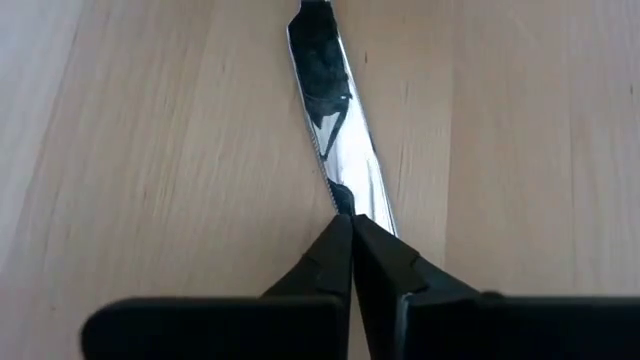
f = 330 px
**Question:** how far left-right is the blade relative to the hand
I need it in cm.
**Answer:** left 0.6

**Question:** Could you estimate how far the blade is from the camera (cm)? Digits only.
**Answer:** 10.0

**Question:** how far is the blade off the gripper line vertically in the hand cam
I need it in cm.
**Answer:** up 3.9

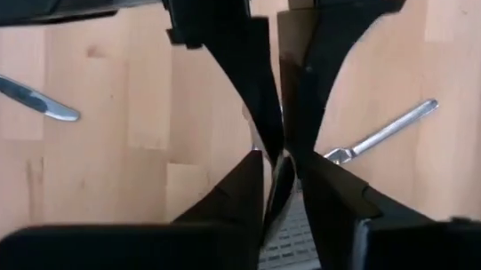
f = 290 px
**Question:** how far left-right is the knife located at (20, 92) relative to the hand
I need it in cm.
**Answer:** left 26.9

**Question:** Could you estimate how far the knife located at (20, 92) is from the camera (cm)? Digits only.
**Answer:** 31.8

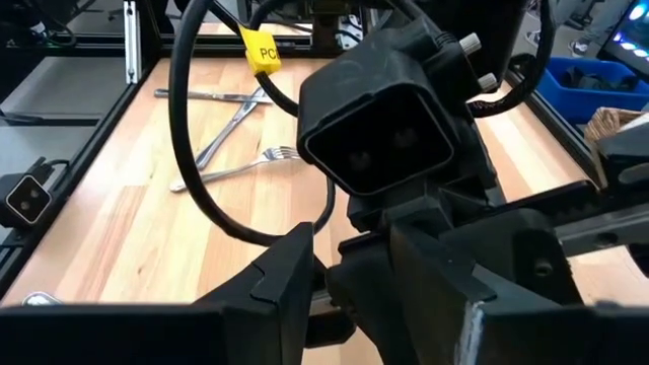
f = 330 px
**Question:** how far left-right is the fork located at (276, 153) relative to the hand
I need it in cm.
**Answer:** left 8.0

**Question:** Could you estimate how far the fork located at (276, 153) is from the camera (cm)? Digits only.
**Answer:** 48.4

